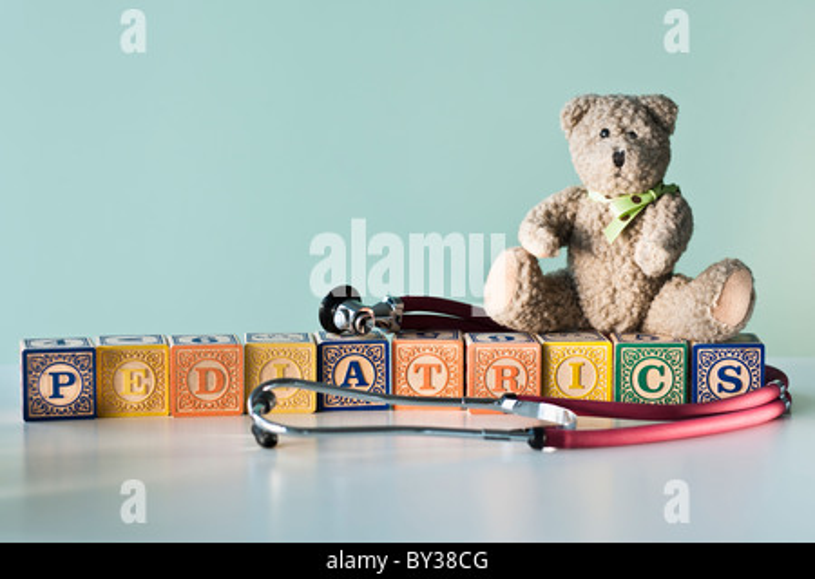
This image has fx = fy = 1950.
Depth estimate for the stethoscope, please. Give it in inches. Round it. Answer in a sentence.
Looking through the camera, the stethoscope is about 43 inches away.

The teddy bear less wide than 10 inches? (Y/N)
Y

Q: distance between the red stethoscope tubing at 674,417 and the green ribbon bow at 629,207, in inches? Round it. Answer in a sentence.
The vector from the red stethoscope tubing at 674,417 to the green ribbon bow at 629,207 has a length of 6 inches.

